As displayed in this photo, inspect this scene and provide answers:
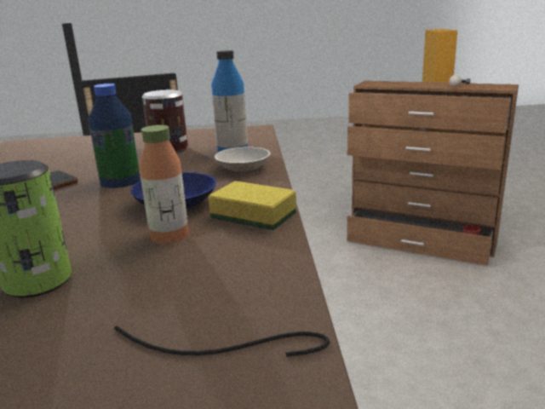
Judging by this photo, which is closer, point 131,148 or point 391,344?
point 131,148

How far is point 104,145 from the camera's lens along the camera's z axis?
74.9cm

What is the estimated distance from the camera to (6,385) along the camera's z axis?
14.58 inches

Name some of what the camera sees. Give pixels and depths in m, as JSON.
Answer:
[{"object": "bowl", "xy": [243, 157], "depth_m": 0.865}]

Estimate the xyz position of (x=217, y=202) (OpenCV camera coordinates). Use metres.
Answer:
(-0.070, -0.003, 0.631)

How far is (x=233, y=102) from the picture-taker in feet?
2.89

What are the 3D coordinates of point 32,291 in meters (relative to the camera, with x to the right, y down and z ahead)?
(-0.231, 0.084, 0.479)

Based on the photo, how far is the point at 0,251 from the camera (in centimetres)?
46.3

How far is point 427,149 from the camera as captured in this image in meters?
2.09

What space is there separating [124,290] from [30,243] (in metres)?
0.10

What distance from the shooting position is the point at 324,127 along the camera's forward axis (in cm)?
480.6

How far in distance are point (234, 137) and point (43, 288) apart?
0.49 m

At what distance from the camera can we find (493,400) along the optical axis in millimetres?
1485

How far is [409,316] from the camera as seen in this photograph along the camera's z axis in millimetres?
1893

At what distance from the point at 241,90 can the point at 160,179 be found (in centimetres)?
38.0

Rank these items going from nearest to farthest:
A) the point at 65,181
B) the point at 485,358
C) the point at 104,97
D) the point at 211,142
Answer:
the point at 104,97
the point at 65,181
the point at 211,142
the point at 485,358

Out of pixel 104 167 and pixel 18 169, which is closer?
pixel 18 169

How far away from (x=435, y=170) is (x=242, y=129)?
156.8 cm
